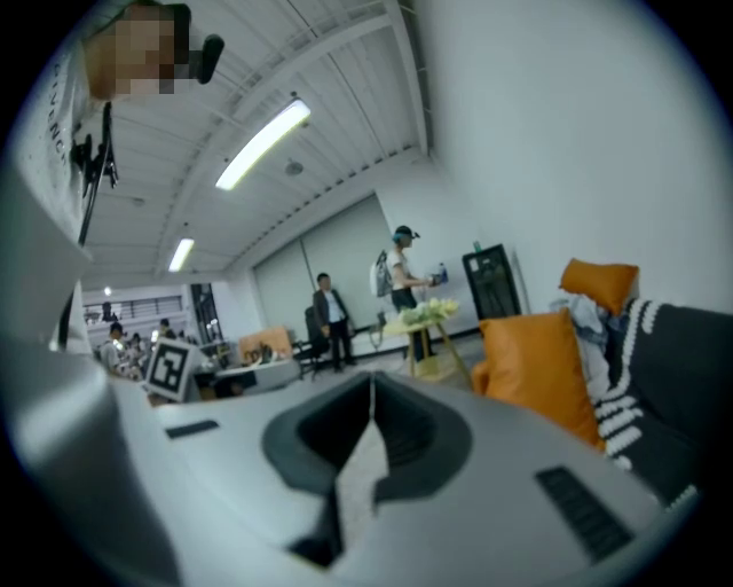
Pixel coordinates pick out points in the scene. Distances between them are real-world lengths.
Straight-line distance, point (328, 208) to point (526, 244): 2.8m.
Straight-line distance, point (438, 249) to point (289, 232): 2.7m.
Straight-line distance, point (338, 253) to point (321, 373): 2.0m.
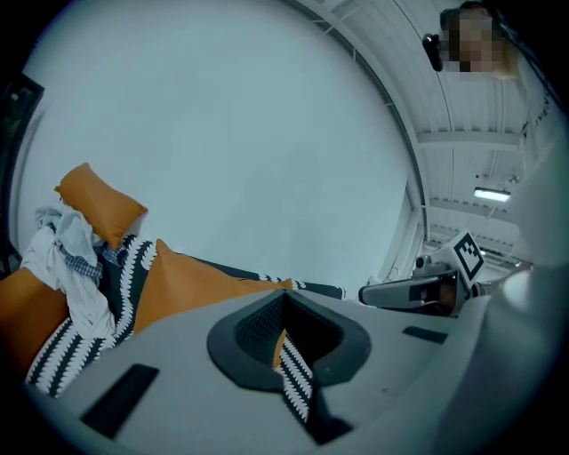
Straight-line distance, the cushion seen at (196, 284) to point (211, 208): 0.3m.
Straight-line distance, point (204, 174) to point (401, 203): 2.2m.
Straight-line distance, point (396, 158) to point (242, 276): 2.1m.
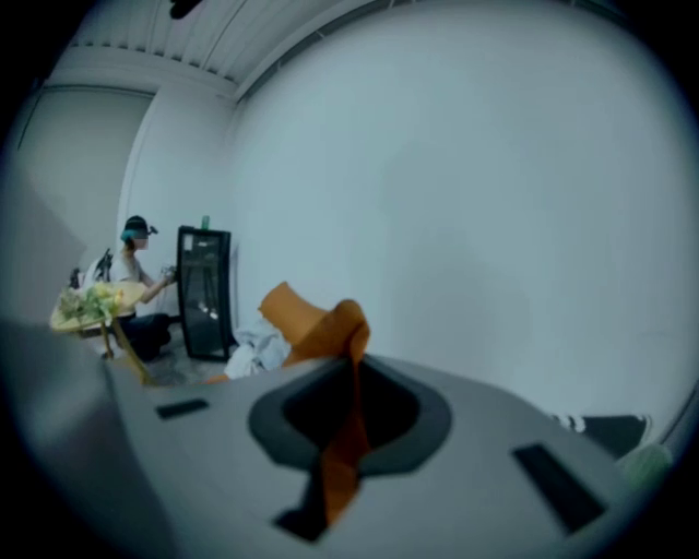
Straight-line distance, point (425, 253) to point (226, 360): 1.6m.
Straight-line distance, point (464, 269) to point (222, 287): 1.4m.
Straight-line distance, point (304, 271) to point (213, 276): 0.8m.
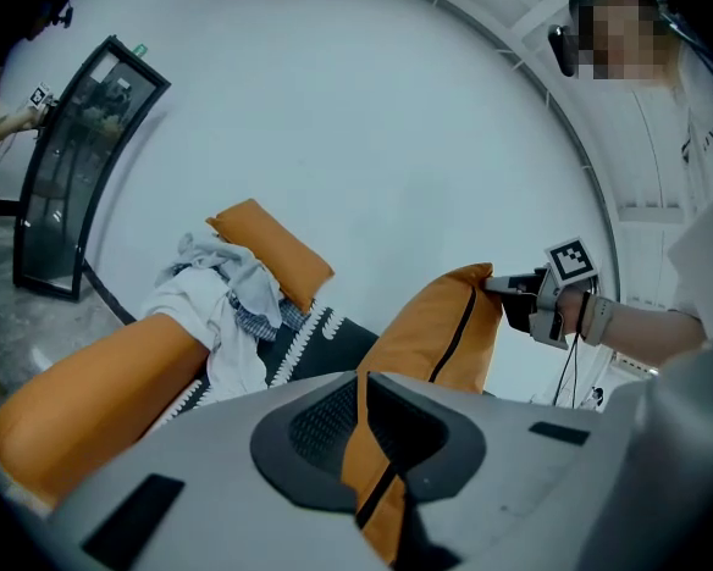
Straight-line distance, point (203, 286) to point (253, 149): 0.5m.
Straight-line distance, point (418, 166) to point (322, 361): 0.8m.
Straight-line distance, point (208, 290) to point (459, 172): 0.9m.
